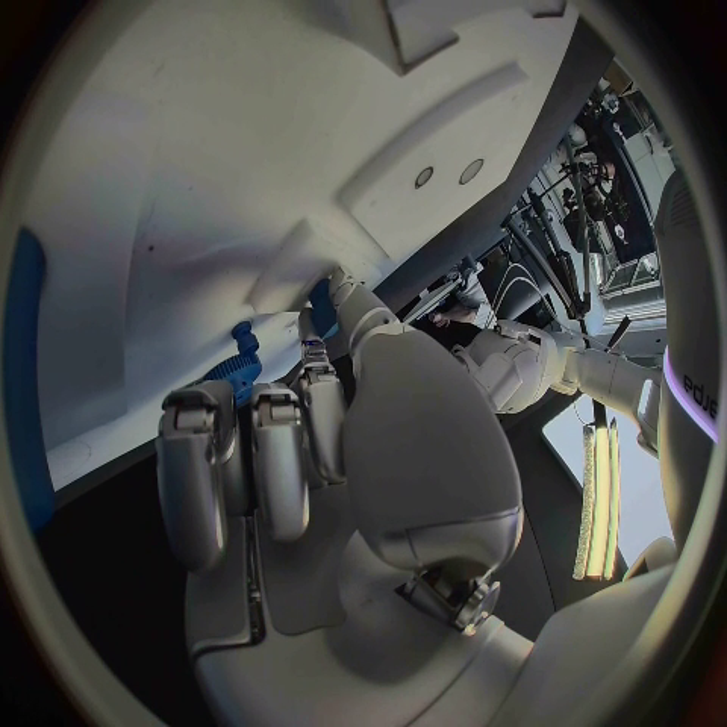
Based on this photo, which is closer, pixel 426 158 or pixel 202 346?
pixel 426 158

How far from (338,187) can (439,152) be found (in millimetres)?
54

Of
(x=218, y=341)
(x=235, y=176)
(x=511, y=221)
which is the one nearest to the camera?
(x=235, y=176)

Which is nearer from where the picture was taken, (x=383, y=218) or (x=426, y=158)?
(x=426, y=158)

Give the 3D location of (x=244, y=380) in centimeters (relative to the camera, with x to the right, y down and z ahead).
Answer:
(-9.4, 1.2, 15.3)

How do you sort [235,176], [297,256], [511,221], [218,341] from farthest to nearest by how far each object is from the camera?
[511,221] → [218,341] → [297,256] → [235,176]

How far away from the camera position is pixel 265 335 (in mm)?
157

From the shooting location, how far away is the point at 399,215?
113 millimetres

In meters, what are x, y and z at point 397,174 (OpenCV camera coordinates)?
(0.019, -0.071, 0.080)

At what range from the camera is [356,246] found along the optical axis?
0.128 metres

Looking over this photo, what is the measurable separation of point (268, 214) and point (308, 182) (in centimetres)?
1.8

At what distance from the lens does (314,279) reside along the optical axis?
119mm

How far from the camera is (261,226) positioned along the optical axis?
0.227ft

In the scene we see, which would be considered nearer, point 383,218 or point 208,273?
point 208,273

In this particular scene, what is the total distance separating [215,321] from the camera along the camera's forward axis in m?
0.095

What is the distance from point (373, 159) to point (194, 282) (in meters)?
0.087

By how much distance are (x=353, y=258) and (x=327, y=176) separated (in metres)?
0.064

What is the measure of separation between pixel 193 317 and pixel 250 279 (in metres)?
0.032

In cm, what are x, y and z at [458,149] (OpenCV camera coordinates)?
(5.4, -9.3, 7.9)

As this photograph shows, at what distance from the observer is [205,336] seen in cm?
9.7

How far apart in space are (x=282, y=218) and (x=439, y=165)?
0.086 metres

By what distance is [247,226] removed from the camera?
0.064m

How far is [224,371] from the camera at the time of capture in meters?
0.134
